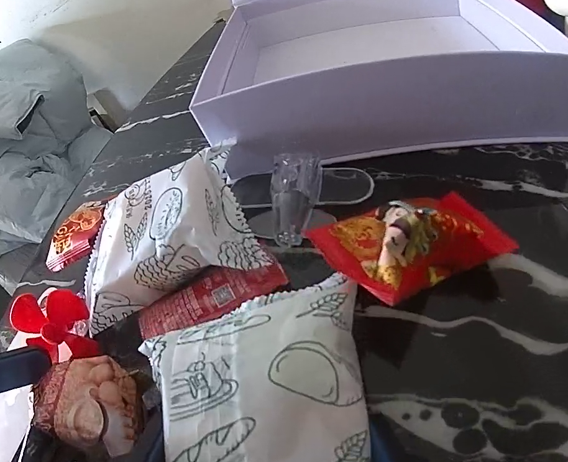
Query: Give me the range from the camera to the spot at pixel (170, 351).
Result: about 0.106 m
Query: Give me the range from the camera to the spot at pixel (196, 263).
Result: about 0.167 m
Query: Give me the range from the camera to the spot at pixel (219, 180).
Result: about 0.185 m
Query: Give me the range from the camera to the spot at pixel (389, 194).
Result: about 0.192 m
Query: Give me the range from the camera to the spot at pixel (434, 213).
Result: about 0.143 m
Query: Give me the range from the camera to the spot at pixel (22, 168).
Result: about 0.637 m
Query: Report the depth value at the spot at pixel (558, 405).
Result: about 0.103 m
